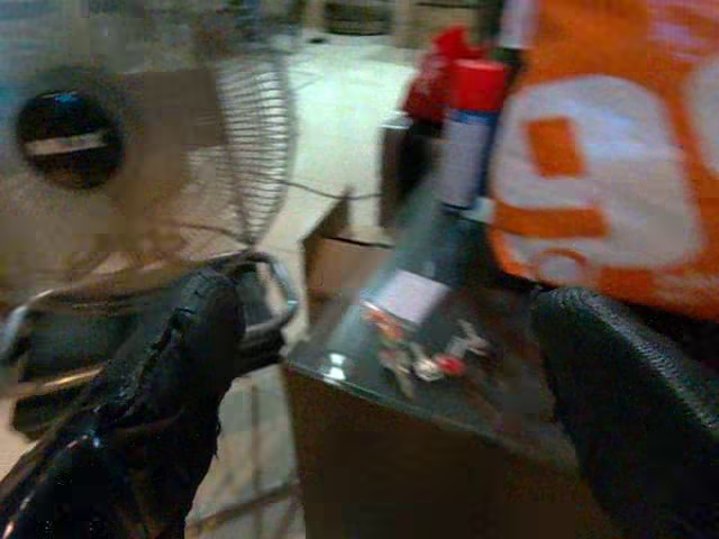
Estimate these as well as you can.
(1) Which of pixel (196,264) and the pale card at pixel (404,297) is at the greater distance from the camera?
Solution: That's pixel (196,264).
(2) which one is more distant the orange bag at pixel (607,168) or the red-capped spray can at pixel (466,128)
Solution: I think the red-capped spray can.
(3) Give me the depth of pixel (685,54). Measure in cm.
Solution: Roughly 35.5 centimetres from the viewpoint.
(4) how far behind pixel (58,144), depth-wise, is pixel (242,279) (cm)?
Solution: Depth difference is 28.3 centimetres.
(5) Which of pixel (497,243) and pixel (616,90) is at the greater distance from the camera?
Solution: It would be pixel (497,243).
(6) Estimate depth: pixel (32,106). Measure in cm.
Solution: I'd estimate 45.5 centimetres.
